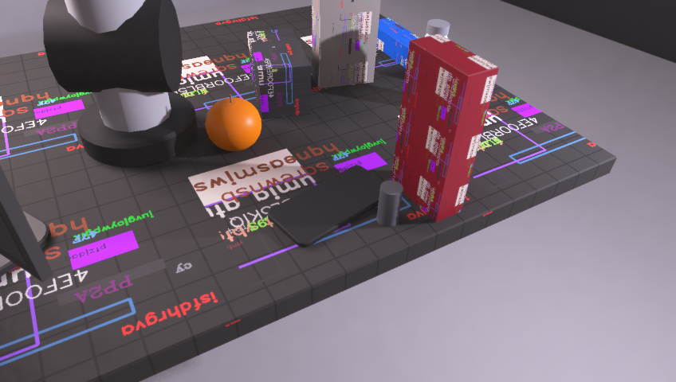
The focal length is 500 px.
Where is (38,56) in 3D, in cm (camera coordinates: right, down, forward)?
(-49.8, -22.3, 83.6)

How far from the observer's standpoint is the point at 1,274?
18.85 inches

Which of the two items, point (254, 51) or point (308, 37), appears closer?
point (254, 51)

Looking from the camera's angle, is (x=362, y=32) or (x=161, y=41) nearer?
(x=161, y=41)

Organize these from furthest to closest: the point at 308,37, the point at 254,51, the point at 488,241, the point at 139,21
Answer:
the point at 488,241
the point at 308,37
the point at 254,51
the point at 139,21

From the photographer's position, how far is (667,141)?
212.3cm

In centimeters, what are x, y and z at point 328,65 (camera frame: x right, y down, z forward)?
(-1.4, -19.1, 76.7)

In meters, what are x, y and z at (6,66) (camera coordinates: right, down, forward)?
(-0.531, -0.200, 0.806)

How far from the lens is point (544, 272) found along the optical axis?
153.0 centimetres

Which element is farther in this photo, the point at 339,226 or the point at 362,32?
the point at 362,32

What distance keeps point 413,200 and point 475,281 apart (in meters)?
0.995

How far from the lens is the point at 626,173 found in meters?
1.938

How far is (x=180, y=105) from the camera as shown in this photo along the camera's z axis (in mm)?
667

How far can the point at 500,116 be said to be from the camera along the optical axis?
0.744 m

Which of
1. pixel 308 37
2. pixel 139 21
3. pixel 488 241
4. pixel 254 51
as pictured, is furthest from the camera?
pixel 488 241

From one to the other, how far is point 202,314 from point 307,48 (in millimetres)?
582

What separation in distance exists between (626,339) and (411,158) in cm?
114.1

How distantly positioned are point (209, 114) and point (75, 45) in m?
0.160

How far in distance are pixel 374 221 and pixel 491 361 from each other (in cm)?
90.6

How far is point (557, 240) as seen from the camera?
163.8 centimetres

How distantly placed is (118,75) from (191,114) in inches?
4.49

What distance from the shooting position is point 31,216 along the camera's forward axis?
532 millimetres

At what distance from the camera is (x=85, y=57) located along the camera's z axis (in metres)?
0.540
